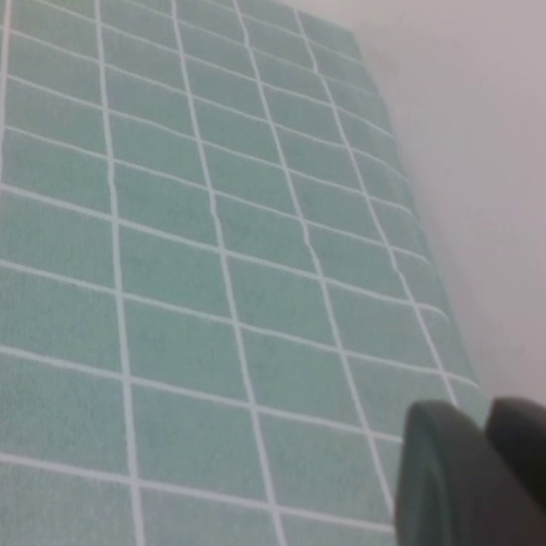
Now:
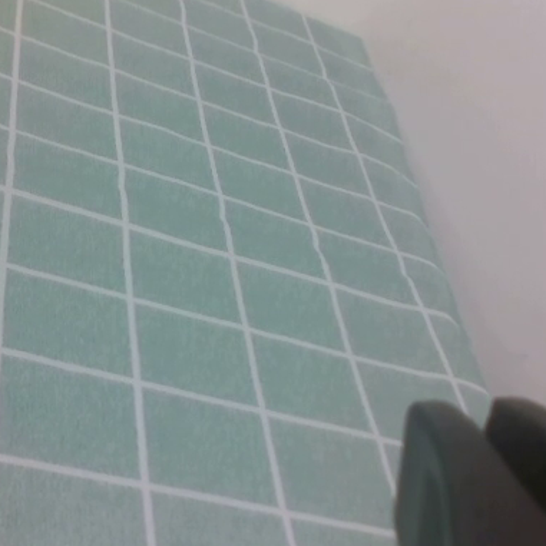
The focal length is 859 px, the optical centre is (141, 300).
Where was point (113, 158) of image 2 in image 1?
[103, 152]
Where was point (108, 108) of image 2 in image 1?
[97, 102]
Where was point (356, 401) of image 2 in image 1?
[346, 396]
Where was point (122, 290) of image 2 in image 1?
[111, 285]
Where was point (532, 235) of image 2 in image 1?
[523, 229]
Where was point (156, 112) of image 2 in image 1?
[147, 106]
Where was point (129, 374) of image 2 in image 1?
[118, 370]
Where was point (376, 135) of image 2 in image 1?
[367, 129]
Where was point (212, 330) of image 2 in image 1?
[202, 325]
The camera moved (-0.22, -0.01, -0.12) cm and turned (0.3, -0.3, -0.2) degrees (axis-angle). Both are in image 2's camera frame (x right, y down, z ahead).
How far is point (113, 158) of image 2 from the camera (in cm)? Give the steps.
In image 1: (103, 152)
Lens distortion: small
Corrected for the turn = (103, 152) rotated by (-0.3, 0.3, 0.2) degrees = (108, 157)
Parallax in x = 108 - 113 = -5 px, too small to triangulate
Estimated depth: about 38.0 cm
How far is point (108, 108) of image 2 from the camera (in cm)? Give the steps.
In image 1: (97, 102)
Lens distortion: small
Corrected for the turn = (97, 102) rotated by (-0.3, 0.3, 0.2) degrees = (102, 107)
Parallax in x = 102 - 108 = -6 px, too small to triangulate
Estimated depth: about 40.8 cm
